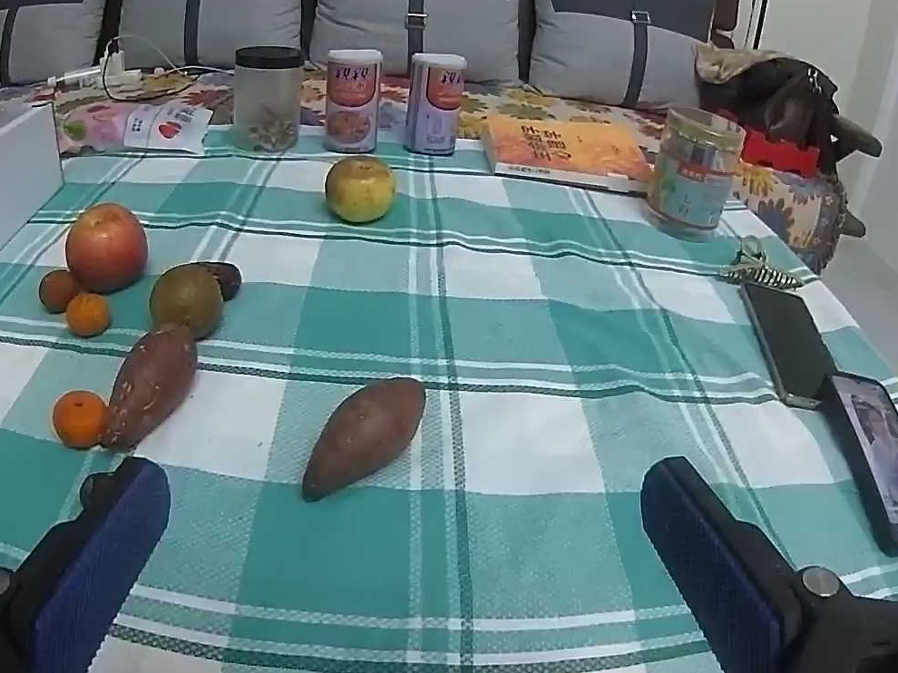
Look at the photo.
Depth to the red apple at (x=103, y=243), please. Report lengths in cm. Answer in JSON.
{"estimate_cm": 35.9}

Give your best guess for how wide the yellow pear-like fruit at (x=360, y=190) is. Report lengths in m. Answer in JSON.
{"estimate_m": 0.062}

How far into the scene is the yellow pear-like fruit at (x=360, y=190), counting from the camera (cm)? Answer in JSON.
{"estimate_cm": 47.3}

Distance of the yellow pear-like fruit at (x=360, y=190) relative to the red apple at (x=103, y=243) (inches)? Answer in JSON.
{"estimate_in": 8.6}

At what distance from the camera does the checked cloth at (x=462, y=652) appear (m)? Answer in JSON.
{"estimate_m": 0.196}

